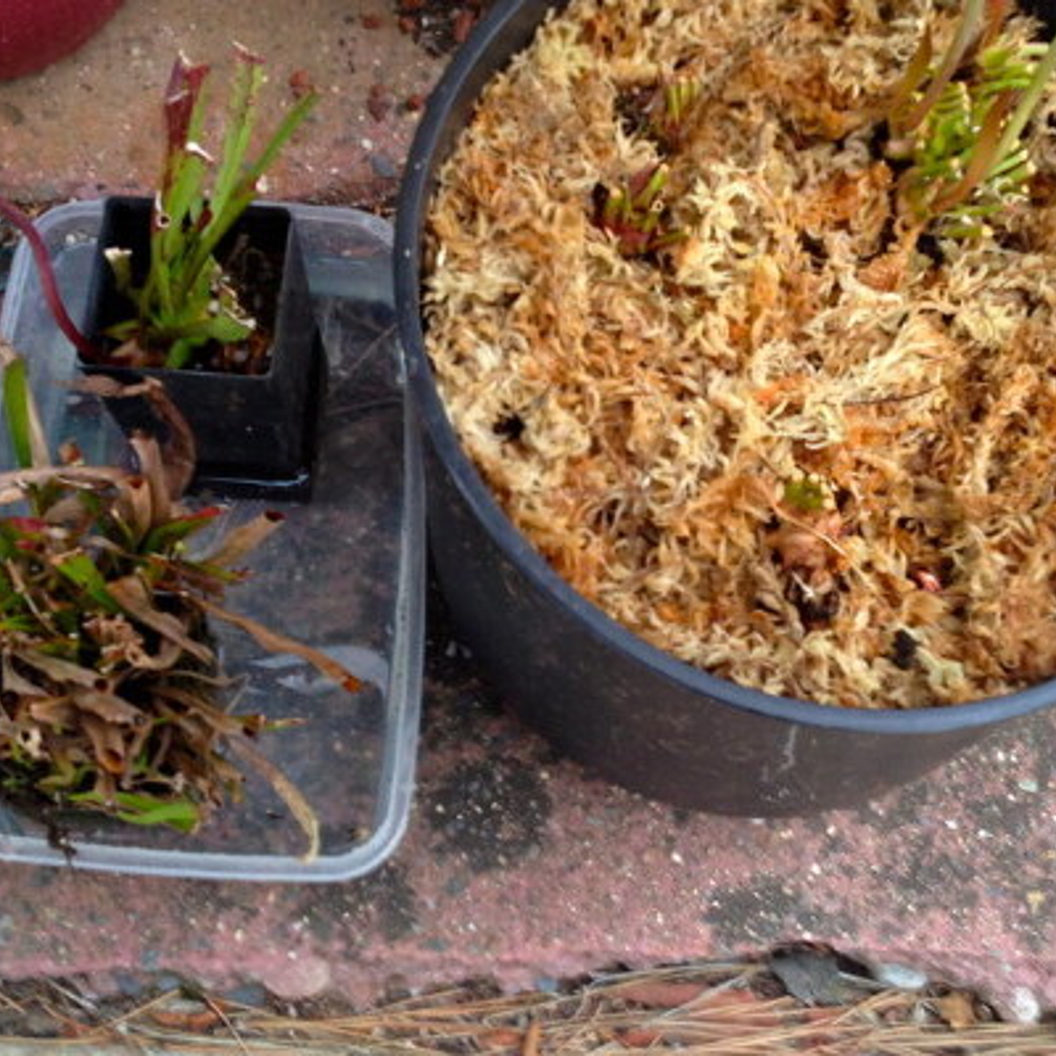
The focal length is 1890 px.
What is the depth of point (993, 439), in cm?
46.0
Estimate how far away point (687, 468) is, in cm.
45.0
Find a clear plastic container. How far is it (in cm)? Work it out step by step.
Position in the image: (283, 587)
Edge pixels: (252, 877), (294, 207)
Apparent span = √((294 − 252)² + (877 − 207)²) = 671 px
Actual span ≈ 19.7 cm
Depth = focal length × actual span ÷ apparent span = 1890 × 19.7 ÷ 671 = 55.5 cm
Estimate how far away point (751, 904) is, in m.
0.54
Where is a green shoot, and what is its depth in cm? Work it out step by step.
Position in the image: (199, 220)
Edge pixels: (162, 363), (244, 54)
Apparent span = √((244 − 162)² + (363 − 54)²) = 320 px
Actual span ≈ 8.1 cm
Depth = focal length × actual span ÷ apparent span = 1890 × 8.1 ÷ 320 = 47.8 cm
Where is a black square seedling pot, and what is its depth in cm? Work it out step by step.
Position in the image: (228, 402)
Edge pixels: (149, 199), (289, 500)
Apparent span = √((289 − 149)² + (500 − 199)²) = 332 px
Actual span ≈ 9.1 cm
Depth = focal length × actual span ÷ apparent span = 1890 × 9.1 ÷ 332 = 51.8 cm
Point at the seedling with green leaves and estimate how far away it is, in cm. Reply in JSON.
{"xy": [91, 621], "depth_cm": 45.6}
